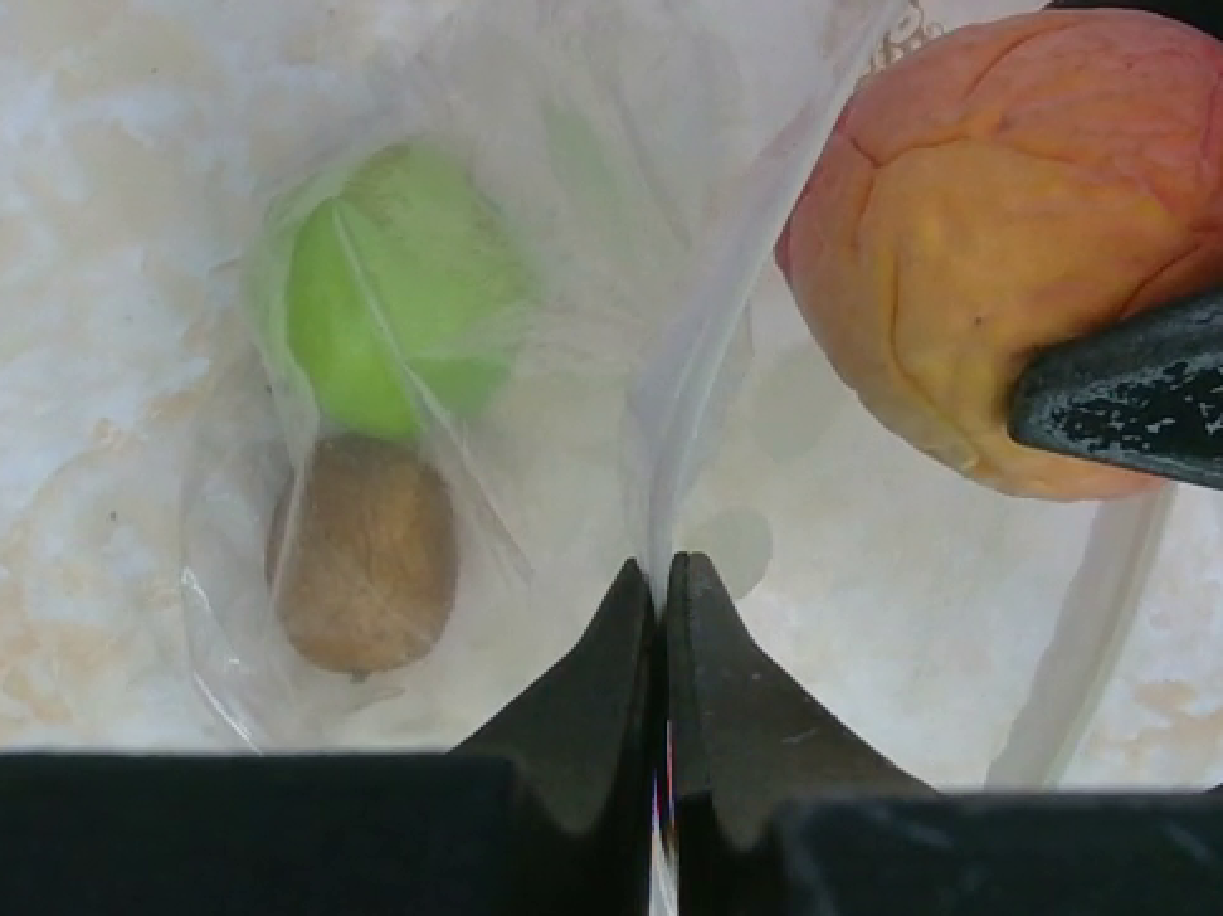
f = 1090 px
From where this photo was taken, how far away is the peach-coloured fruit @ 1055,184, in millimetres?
119
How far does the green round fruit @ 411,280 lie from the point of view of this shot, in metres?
0.306
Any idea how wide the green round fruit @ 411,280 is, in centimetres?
7.4
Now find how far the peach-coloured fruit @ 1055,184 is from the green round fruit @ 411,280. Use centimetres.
22.0
